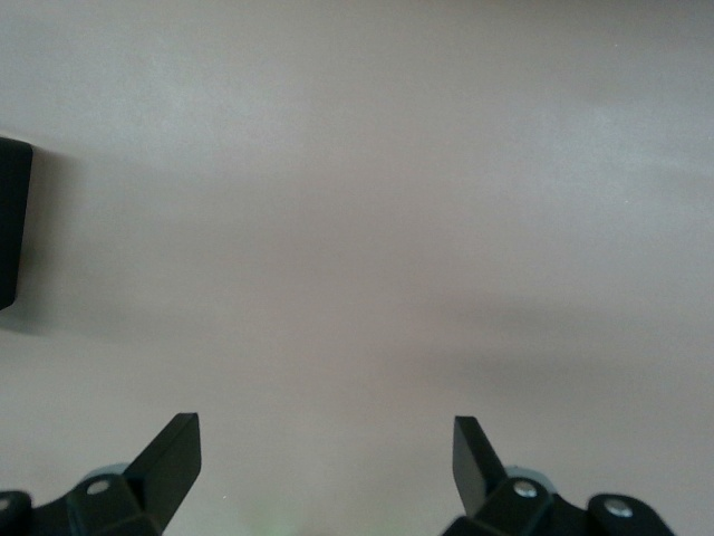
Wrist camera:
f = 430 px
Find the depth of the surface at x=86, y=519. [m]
0.099m.
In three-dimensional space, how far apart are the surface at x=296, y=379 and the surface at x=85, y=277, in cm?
31.5cm.
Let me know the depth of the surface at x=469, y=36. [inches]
20.4in.
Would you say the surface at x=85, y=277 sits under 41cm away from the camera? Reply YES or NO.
NO.
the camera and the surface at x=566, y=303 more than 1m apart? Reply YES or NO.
NO.
